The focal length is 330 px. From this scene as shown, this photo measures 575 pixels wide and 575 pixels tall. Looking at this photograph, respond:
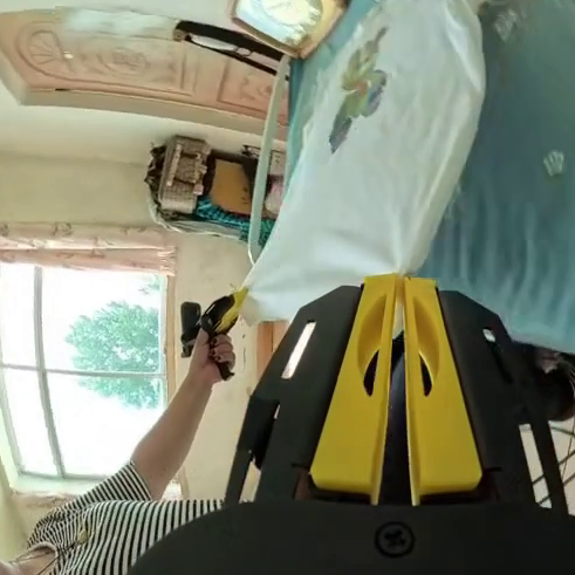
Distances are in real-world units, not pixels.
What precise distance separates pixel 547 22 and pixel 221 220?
252.9cm

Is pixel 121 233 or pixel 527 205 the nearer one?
pixel 527 205

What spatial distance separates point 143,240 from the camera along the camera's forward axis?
2903 millimetres

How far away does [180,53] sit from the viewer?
4.523 ft

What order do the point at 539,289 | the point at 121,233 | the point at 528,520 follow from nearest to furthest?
the point at 528,520 < the point at 539,289 < the point at 121,233

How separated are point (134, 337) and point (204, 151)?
1834mm

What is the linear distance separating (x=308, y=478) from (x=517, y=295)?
0.296 m

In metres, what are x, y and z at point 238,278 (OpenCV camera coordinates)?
(-0.472, -0.090, 3.185)

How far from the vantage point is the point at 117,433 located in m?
3.056

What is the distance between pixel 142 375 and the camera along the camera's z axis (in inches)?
123.02

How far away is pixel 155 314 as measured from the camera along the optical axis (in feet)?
10.257

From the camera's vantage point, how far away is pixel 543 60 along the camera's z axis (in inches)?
8.94

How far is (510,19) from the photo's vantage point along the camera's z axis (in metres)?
0.266

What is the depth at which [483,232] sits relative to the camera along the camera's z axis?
310 millimetres

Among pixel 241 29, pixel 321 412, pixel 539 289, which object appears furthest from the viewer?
pixel 241 29

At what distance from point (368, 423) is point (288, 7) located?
48.90 inches

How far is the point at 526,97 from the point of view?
25.4 cm

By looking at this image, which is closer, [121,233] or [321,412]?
[321,412]

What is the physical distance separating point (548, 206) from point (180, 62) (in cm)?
181.9

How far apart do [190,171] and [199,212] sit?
0.350m

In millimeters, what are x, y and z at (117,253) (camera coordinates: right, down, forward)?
(-1546, -292, 2860)

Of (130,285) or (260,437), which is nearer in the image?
(260,437)

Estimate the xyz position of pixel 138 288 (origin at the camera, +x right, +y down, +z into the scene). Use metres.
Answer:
(-1.419, 0.008, 3.062)
